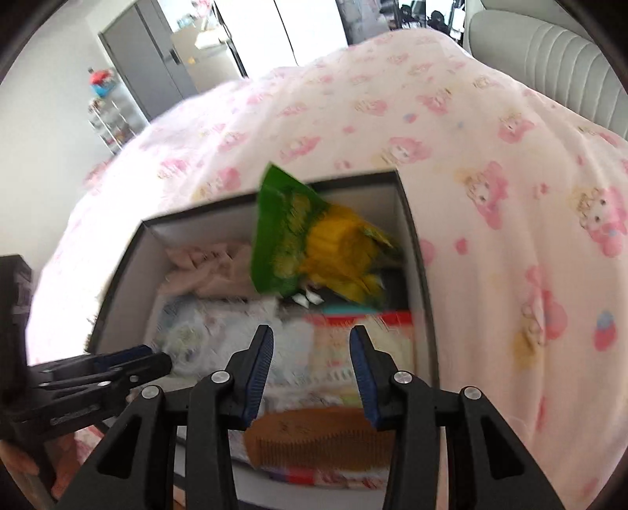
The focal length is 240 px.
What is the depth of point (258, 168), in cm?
39.3
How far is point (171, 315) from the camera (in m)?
0.235
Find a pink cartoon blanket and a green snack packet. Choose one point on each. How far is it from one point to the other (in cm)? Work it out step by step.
Pink cartoon blanket: at (493, 250), depth ~ 19.3 cm
Green snack packet: at (289, 206), depth ~ 19.6 cm
Difference across the image ~ 20.6 cm
Depth difference = 19.6 - 19.3 = 0.3 cm
Straight-line distance = sqrt(difference across the image**2 + depth difference**2) = sqrt(20.6**2 + 0.3**2) = 20.6 cm
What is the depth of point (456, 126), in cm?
28.5
